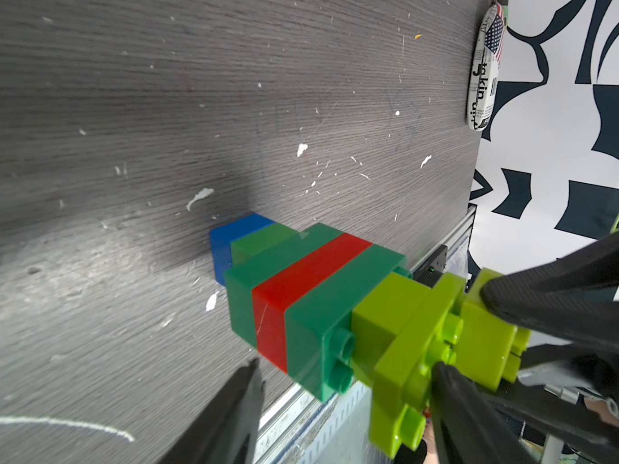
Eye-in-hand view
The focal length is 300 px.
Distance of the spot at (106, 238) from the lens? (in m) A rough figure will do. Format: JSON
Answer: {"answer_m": 0.13}
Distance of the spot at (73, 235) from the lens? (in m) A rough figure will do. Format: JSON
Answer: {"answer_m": 0.12}
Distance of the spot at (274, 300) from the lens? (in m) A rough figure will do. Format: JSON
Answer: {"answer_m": 0.12}
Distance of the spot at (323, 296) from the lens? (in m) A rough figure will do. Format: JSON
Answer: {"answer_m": 0.12}
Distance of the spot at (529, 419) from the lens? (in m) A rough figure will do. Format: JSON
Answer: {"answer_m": 0.10}
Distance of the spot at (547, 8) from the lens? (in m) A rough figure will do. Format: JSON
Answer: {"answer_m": 0.48}
